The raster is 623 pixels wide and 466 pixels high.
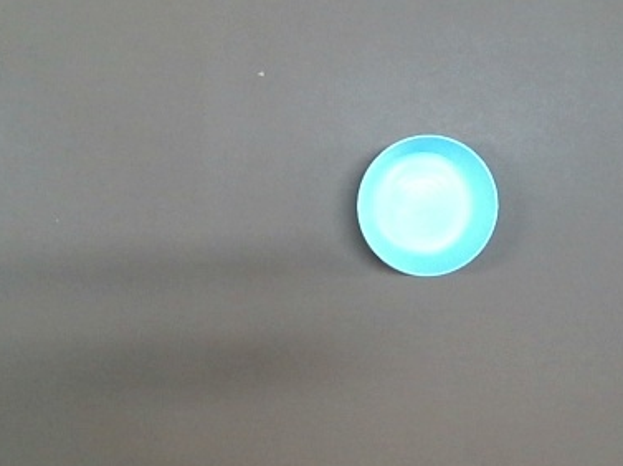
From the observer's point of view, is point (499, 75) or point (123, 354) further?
point (123, 354)

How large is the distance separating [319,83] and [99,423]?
38.1cm

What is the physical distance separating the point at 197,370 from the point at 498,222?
314mm

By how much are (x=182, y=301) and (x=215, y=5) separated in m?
0.267

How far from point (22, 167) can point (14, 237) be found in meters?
0.064

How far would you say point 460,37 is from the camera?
57.1 centimetres

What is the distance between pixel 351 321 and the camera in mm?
597

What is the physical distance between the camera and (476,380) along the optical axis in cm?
59.5

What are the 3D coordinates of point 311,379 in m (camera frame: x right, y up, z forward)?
(0.000, -0.139, 0.602)

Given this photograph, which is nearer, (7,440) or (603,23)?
(603,23)

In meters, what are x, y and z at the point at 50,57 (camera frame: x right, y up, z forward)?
(-0.230, 0.155, 0.590)

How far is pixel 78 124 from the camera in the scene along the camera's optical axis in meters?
0.594

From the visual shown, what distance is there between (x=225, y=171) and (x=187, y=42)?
4.62 inches

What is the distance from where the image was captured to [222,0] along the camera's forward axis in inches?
22.77

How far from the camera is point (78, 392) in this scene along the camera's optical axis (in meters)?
0.614

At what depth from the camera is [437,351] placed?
0.595m

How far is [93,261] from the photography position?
0.604 m

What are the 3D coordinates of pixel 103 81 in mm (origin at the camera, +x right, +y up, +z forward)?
(-184, 134, 589)

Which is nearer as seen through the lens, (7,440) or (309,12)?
(309,12)

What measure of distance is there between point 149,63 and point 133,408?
0.320 m

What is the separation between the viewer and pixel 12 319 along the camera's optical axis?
0.612m
